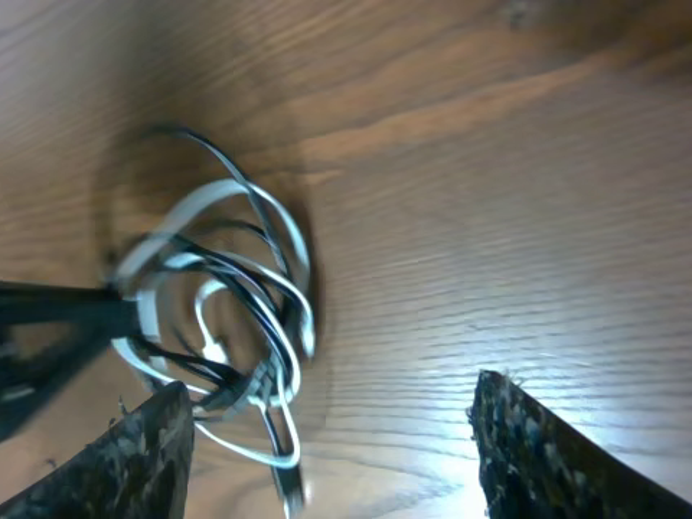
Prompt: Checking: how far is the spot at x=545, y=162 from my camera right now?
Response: 21.4 cm.

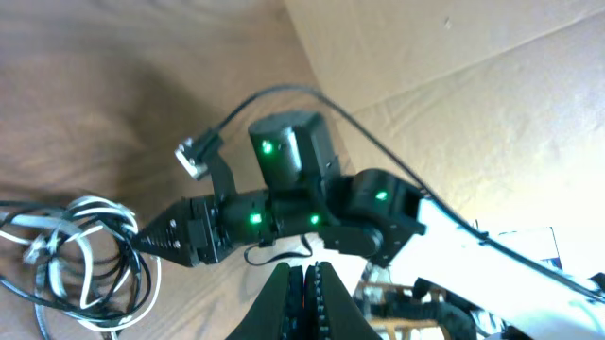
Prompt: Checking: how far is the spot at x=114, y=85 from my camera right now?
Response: 40.2 cm.

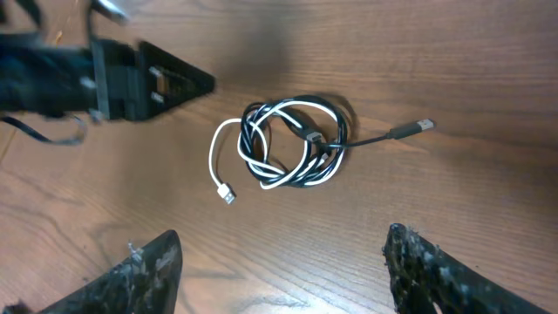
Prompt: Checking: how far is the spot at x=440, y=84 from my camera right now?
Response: 29.5 cm.

